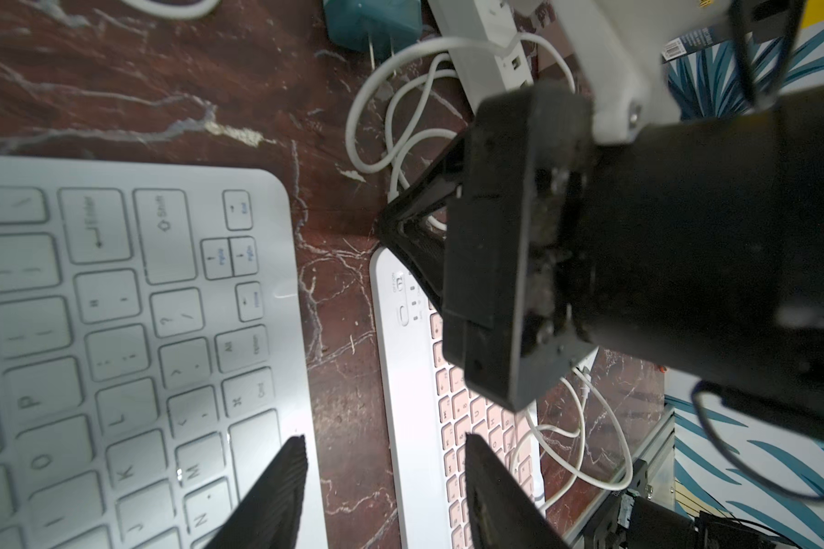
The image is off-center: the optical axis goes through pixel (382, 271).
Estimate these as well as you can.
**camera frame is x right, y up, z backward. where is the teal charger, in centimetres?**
[-0.1, 10.2, -13.5]

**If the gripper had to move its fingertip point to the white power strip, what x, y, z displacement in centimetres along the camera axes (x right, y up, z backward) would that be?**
[5.3, 18.0, -7.2]

